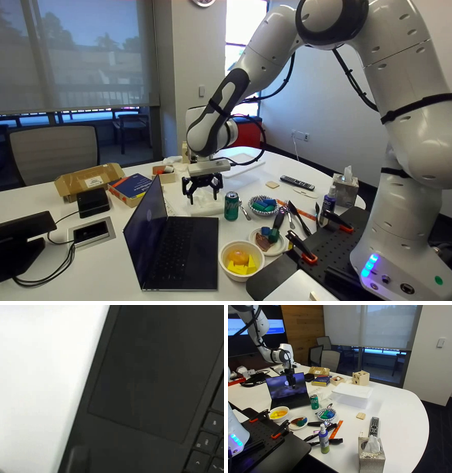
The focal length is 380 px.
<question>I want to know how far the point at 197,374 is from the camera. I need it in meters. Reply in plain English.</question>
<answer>The distance from the camera to the point at 197,374 comes out to 0.321 meters.</answer>
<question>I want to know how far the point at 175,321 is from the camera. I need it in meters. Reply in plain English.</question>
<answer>The distance from the camera to the point at 175,321 comes out to 0.313 meters.</answer>
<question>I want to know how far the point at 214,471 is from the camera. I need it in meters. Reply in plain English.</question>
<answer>The distance from the camera to the point at 214,471 comes out to 0.335 meters.</answer>
